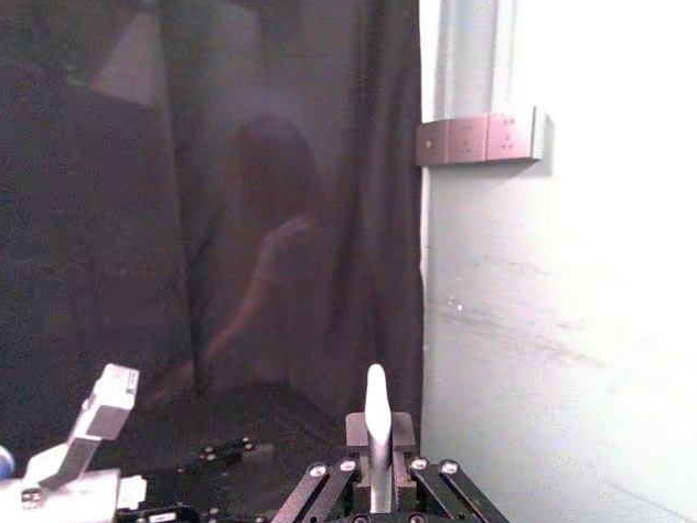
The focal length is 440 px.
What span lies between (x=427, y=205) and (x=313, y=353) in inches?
16.18

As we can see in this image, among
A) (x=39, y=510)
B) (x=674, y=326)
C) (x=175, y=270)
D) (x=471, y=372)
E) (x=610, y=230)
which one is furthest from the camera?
(x=471, y=372)

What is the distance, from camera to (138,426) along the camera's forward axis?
77.6 centimetres

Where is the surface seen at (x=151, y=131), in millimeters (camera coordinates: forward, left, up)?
(742, 338, 223)

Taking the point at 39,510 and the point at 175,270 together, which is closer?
the point at 39,510

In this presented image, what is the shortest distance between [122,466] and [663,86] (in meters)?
0.976

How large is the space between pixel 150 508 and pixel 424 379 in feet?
2.332

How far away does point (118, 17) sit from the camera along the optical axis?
2.288 ft

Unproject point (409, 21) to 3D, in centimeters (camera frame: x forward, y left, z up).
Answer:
(88.8, -12.6, 49.3)

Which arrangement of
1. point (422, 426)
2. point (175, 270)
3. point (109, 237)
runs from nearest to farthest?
point (109, 237), point (175, 270), point (422, 426)

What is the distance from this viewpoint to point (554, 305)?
753 mm

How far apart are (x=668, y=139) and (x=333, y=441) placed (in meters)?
0.682

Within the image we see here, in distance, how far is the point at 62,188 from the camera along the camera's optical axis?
699mm

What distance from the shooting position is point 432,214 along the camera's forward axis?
95.0 centimetres

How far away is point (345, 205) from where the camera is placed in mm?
923

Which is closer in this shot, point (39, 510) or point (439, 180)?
point (39, 510)

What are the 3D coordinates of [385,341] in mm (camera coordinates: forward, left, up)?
(979, -83, -180)

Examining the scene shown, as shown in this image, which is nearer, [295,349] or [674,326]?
[674,326]

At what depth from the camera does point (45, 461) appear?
354 mm

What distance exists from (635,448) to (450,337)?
1.228ft

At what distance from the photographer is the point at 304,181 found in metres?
0.890

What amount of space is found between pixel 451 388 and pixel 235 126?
0.700 metres

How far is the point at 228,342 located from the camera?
2.938 ft
